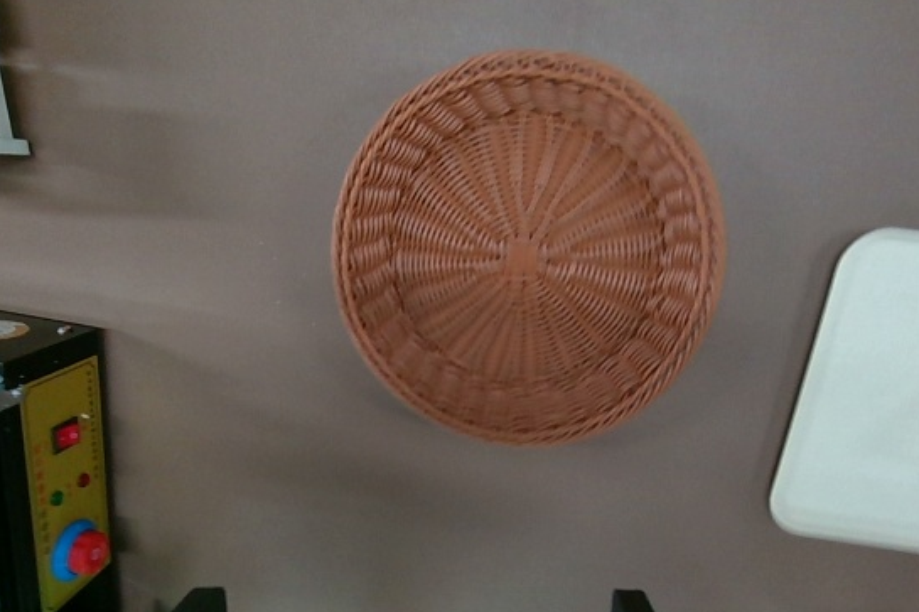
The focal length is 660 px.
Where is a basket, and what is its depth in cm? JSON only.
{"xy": [530, 216], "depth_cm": 51.6}
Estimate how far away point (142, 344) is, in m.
0.61
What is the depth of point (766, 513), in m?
0.59
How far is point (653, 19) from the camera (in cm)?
47.4
